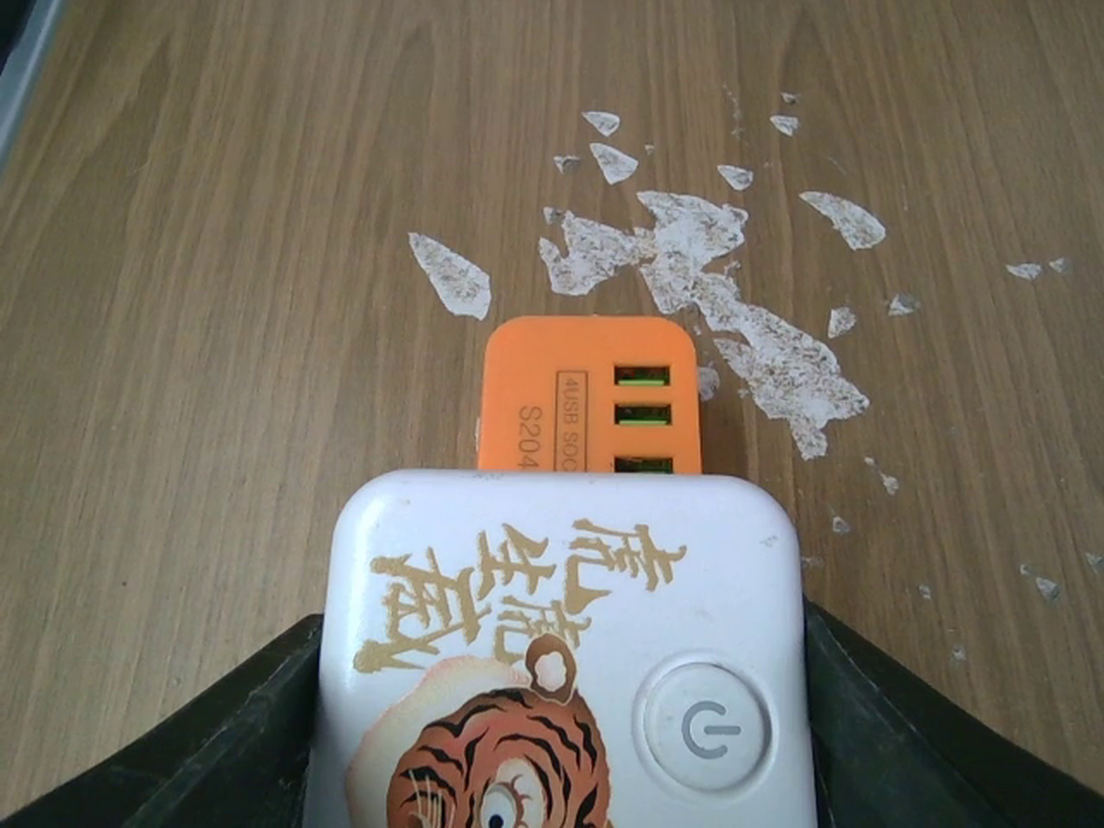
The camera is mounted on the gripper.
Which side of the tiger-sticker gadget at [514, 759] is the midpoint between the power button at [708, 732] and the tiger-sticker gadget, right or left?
Right.
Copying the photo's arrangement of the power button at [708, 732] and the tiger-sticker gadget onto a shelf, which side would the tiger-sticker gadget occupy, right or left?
Left.
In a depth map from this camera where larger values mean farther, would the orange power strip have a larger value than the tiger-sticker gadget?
Yes.
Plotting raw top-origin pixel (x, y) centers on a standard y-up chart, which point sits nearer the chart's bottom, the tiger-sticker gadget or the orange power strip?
The orange power strip.
